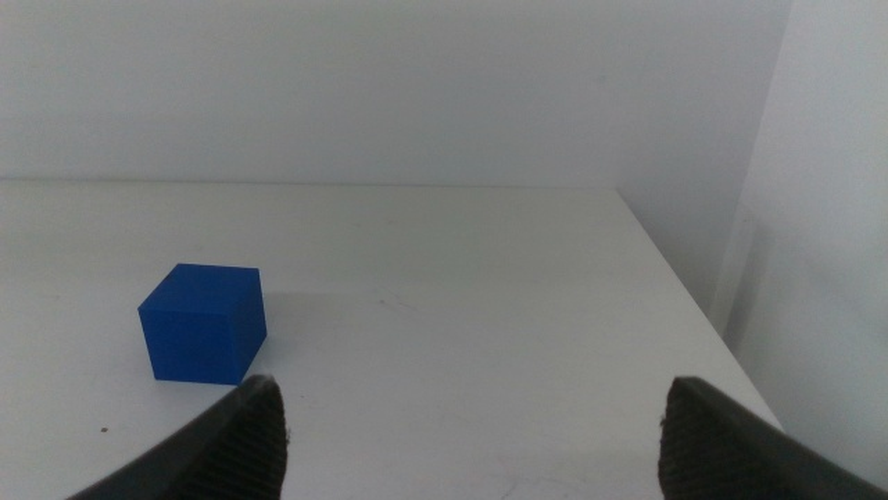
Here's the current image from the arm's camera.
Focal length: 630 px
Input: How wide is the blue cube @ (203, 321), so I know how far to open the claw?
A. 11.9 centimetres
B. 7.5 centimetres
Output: B
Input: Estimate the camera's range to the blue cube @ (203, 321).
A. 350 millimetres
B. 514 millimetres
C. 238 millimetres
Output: A
